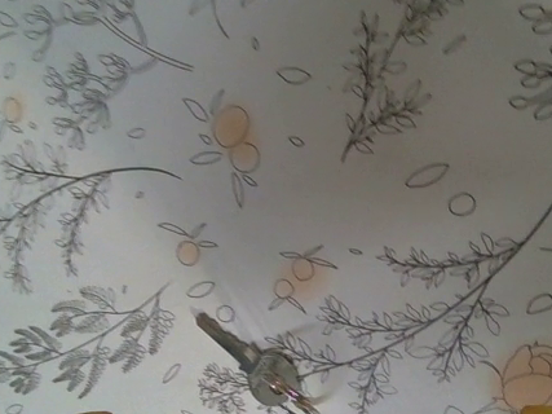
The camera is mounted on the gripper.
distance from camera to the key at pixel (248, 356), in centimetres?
about 15.6 cm
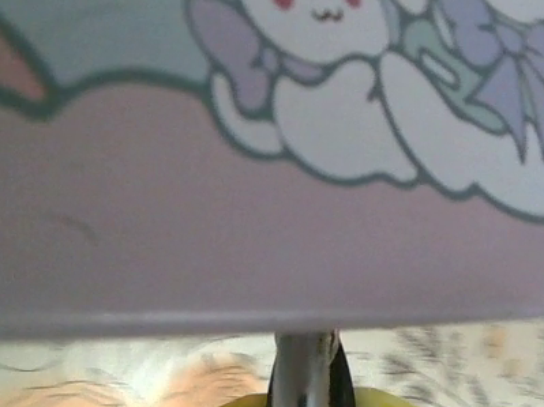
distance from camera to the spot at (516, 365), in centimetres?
about 21.2 cm
